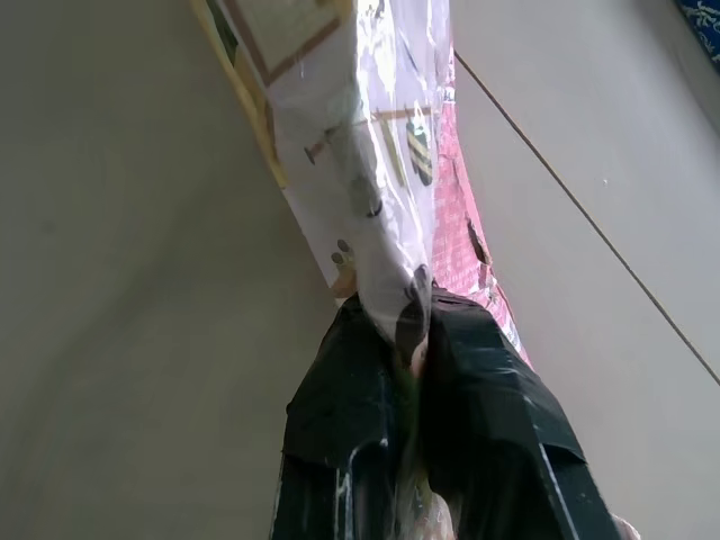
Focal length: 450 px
1. Between point <358, 334> and point <492, 290>, what's closest to the camera?
point <358, 334>
2. I'd like the distance from the camera to point <329, 345>. Use m. Number only.
0.067
3. How far is point <512, 383> from me, looking through this camera in m? Number only.
0.060
